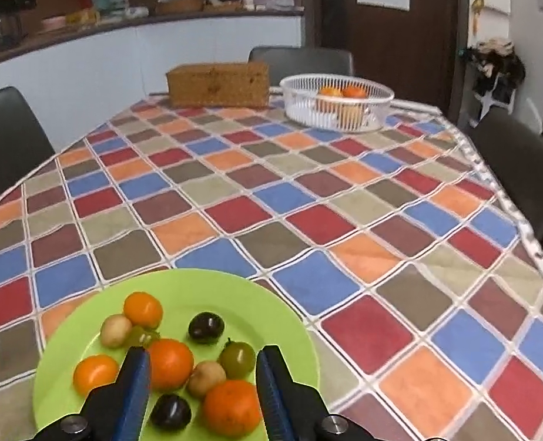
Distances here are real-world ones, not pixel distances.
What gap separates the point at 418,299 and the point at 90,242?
14.89 inches

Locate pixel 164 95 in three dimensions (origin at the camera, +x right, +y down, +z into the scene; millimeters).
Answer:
(-312, -392, 1035)

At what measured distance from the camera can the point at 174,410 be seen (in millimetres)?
208

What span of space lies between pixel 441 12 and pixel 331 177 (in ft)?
6.74

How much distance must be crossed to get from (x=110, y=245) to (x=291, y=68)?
95.9cm

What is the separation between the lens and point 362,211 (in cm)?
47.4

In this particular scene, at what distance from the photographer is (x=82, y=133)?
4.567 feet

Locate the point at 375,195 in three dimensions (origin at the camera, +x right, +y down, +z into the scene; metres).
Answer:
(0.152, -0.038, 0.516)

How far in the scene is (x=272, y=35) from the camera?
1.70 metres

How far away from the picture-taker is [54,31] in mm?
1349

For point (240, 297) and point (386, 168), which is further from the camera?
point (386, 168)

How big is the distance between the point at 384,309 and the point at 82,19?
2129 mm

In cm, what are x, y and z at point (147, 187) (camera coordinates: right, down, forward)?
(-18.4, -5.1, 51.8)

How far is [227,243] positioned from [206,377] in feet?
0.63

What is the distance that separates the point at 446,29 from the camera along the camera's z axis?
1879mm

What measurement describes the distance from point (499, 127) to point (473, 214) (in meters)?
0.31

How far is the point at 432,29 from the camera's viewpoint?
190.3 centimetres

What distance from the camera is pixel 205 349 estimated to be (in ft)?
0.90

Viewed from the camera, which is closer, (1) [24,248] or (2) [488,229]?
(1) [24,248]

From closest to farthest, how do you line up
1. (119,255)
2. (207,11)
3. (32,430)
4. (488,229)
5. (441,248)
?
(32,430) → (119,255) → (441,248) → (488,229) → (207,11)

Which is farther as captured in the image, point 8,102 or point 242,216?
point 8,102

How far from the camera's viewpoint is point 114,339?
26.0 cm

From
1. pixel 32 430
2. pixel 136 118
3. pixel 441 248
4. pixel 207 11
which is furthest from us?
pixel 207 11
